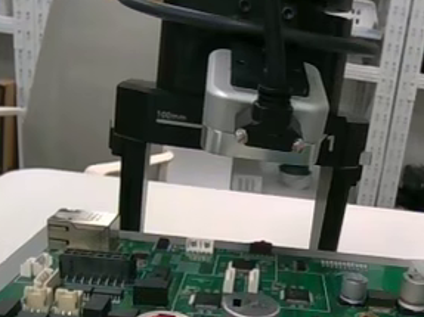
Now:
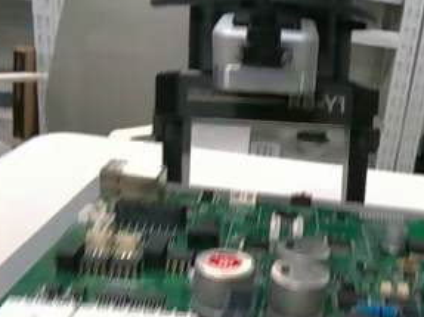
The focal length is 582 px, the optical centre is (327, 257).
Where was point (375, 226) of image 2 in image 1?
[337, 275]
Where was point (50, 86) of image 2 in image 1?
[28, 120]
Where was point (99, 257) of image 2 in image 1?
out of view
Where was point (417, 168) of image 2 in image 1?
[398, 201]
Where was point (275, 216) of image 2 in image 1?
[231, 267]
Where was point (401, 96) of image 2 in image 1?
[381, 129]
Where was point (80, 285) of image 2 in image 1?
out of view
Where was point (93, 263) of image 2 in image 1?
out of view
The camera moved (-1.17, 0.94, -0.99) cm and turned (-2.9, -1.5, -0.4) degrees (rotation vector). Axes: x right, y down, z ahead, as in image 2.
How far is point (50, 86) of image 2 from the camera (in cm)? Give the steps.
Same point in image 1: (28, 120)
Lens distortion: small
With the camera's turn undone = (28, 120) rotated by (2.9, 1.5, 0.4) degrees = (44, 88)
Parallax in x = 44 - 50 = -6 px, too small to triangulate
Estimated depth ≈ 135.8 cm
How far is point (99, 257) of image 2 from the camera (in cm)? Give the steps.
Same point in image 1: out of view, so can't triangulate
Estimated depth ≈ 20.0 cm
